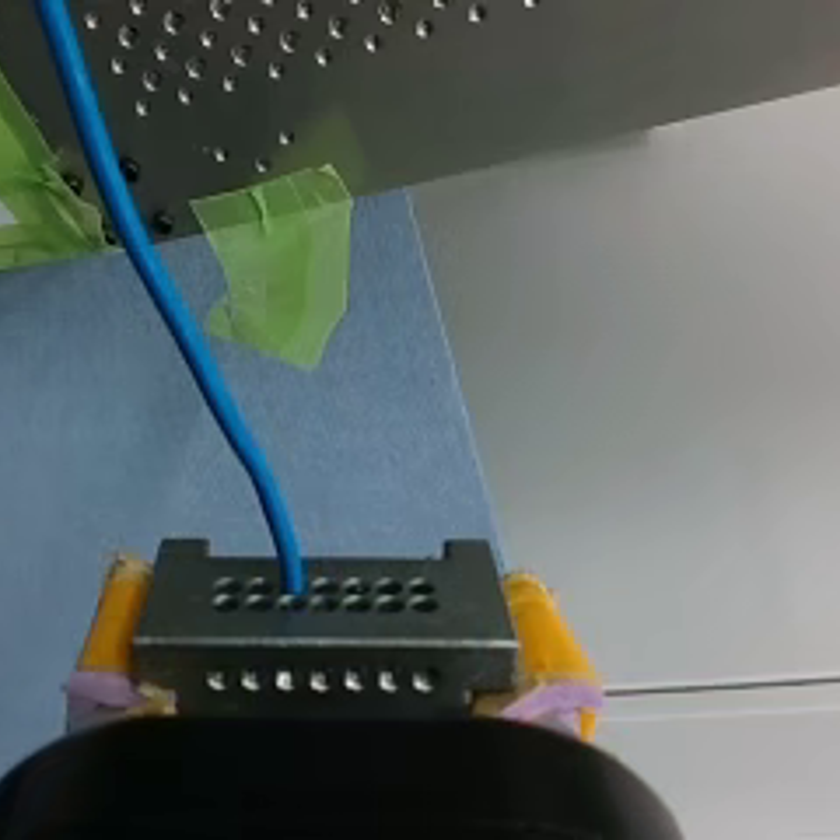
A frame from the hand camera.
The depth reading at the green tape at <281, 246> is 0.485 metres.
